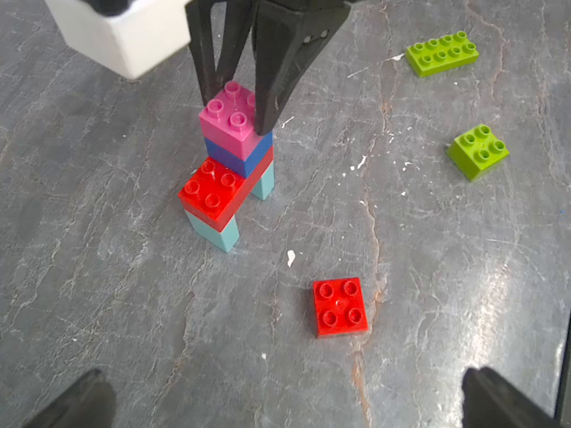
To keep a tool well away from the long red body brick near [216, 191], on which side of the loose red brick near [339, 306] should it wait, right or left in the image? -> right
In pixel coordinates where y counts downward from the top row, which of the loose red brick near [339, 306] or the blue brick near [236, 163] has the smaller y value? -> the blue brick
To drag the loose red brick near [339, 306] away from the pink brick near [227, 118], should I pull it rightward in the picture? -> yes
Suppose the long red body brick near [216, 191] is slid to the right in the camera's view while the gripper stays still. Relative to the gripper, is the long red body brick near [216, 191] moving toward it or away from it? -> toward it
